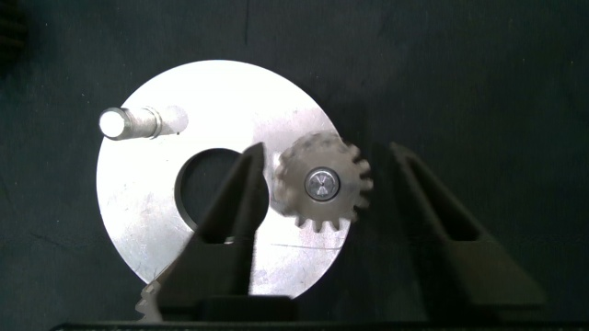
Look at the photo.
What distance is there between point (195,21) and the carrier pin @ (322,183)? Tell me briefly. About 0.110m, straight-line.
How far apart are point (74,105) and point (155,117) in real space, point to point? Tell me briefly. Best guess: 0.054m.
Measure the straight-line distance from point (534,17) to point (258,65). Tell me briefly. Estimated: 0.136m.
Determine whether point (195,21) is positioned farther from the camera than the carrier pin @ (322,183). yes
how far apart point (429,41) and point (181,94)
Tell me briefly. They're about 0.127m apart.
Could you estimate how far point (258,65) is from the camera? Tell me briefly. Roughly 0.155m from the viewpoint.
what is distance of point (155,117) to the camera
Tell me briefly. Close to 0.152m.
What distance is point (534,17) from the camera at? Tell me briefly. 0.143m or so.
